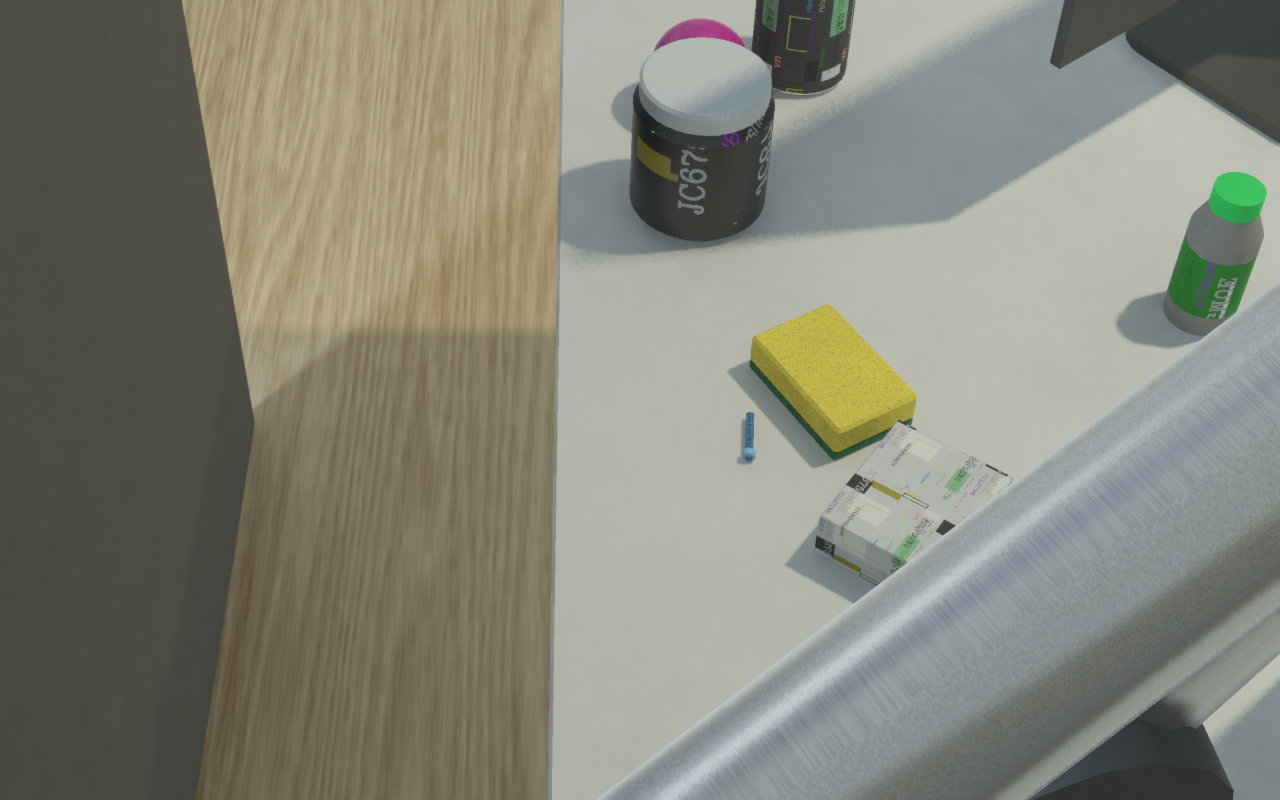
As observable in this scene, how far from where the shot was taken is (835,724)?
584mm

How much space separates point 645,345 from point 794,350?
3.66 inches

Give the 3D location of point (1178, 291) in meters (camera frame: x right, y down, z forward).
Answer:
(0.324, -0.065, 1.159)

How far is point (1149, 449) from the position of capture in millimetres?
590

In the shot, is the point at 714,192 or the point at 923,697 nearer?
the point at 923,697

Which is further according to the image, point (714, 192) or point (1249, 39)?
point (1249, 39)

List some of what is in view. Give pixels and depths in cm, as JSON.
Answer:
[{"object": "bolt", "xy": [749, 439], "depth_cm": 109.3}, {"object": "bottle", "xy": [1217, 255], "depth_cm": 112.2}]

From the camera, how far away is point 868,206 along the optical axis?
48.79 inches

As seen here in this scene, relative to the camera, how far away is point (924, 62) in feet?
4.41

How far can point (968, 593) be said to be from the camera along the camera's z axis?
589 millimetres

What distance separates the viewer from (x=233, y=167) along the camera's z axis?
2313mm

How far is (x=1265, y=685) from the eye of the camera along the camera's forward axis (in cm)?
99.8

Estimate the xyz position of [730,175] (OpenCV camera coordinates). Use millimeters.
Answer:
(55, -136, 1168)

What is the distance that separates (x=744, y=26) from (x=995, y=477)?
0.46 metres

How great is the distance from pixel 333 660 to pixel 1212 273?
3.278 feet

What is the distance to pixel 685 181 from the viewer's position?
116.9cm

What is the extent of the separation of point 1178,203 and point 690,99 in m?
0.34

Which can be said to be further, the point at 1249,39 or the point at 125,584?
the point at 125,584
